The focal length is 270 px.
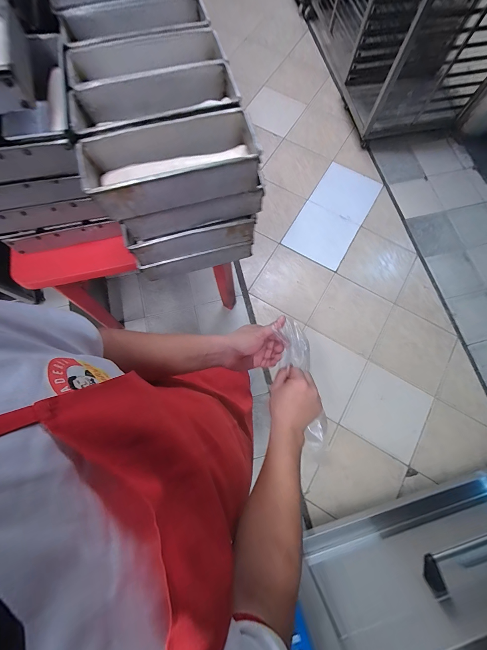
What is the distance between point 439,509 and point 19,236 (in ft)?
6.12

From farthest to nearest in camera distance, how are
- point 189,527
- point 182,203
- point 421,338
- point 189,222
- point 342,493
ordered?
point 421,338 > point 342,493 > point 189,222 > point 182,203 > point 189,527

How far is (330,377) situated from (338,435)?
310mm

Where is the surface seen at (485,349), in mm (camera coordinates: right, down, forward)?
(1483, 148, 1624)

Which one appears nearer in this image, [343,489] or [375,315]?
[343,489]

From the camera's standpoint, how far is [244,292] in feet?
5.49

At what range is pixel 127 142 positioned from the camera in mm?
553

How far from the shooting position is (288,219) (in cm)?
183.5

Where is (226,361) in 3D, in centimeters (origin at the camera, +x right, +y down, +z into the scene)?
(-3.1, 6.7, 48.6)

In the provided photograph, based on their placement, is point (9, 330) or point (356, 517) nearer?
point (9, 330)

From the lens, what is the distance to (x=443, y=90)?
6.085ft

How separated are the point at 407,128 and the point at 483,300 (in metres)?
1.43

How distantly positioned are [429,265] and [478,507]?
137.0 cm

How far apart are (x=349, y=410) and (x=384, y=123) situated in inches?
80.89

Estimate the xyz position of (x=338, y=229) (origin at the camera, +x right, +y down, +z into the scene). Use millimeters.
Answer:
(652, -652, 1818)

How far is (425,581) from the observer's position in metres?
0.80

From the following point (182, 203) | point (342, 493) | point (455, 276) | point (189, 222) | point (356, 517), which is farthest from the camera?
point (455, 276)

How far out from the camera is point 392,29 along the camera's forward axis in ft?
6.12

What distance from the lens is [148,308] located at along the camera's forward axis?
1649 millimetres

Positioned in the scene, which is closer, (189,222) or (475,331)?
(189,222)

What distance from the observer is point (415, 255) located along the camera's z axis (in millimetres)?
1798

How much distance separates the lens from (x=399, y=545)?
0.98 meters

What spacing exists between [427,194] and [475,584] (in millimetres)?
2214
